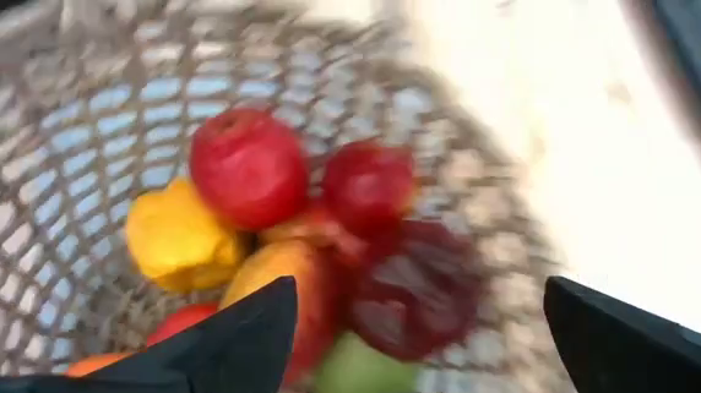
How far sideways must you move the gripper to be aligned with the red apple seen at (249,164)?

94 millimetres left

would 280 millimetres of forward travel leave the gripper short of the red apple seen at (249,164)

no

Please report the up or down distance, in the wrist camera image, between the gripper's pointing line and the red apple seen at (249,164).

6 millimetres up

